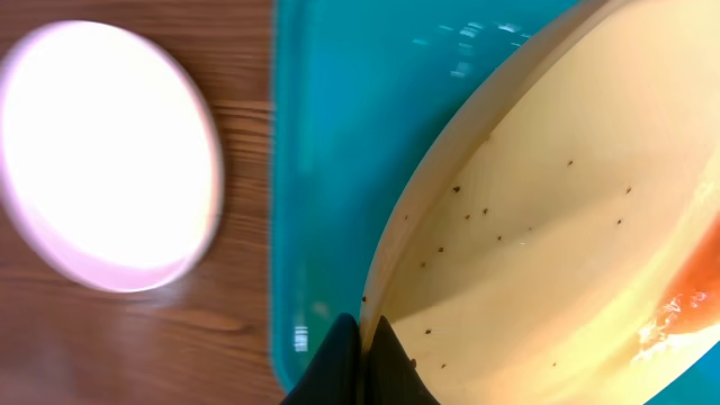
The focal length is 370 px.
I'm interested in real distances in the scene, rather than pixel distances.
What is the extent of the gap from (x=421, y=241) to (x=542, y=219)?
0.107 ft

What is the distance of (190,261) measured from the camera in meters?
0.260

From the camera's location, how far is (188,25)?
0.244 metres

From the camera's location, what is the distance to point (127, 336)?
1.025ft

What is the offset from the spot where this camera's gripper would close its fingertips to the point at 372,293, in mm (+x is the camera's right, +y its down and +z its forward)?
(4, -11, -4)

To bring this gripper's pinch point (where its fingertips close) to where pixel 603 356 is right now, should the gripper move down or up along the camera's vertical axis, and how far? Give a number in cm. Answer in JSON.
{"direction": "down", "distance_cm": 2.2}

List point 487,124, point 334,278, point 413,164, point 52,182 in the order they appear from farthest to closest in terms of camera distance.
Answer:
1. point 52,182
2. point 334,278
3. point 413,164
4. point 487,124

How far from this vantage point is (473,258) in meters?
0.096

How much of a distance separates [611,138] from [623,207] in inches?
0.86

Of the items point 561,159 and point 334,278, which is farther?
point 334,278

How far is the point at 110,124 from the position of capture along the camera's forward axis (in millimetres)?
271

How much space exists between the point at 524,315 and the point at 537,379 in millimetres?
36

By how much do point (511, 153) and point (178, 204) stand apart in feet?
0.815

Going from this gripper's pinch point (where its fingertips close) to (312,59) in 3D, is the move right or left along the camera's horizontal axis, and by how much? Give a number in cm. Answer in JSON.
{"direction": "left", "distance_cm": 2.9}

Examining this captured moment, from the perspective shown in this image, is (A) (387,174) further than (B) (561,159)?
Yes

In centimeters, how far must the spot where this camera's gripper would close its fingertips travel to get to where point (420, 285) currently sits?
2.0

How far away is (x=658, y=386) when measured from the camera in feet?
0.473

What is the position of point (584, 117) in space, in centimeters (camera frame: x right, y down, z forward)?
(5.1, -2.0, 8.4)

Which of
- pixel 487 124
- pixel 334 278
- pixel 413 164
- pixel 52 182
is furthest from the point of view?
pixel 52 182

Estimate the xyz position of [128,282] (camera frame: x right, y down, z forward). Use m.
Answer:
(-0.177, 0.061, 0.275)

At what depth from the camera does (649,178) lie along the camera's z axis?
3.73 inches

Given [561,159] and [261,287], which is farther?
[261,287]

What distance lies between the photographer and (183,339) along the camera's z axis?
295mm

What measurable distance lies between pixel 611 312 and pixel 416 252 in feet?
0.257

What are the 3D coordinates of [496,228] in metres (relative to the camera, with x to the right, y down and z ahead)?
(0.034, 0.007, 0.093)

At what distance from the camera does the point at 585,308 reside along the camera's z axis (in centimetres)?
11.5

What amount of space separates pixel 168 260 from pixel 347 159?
161 mm
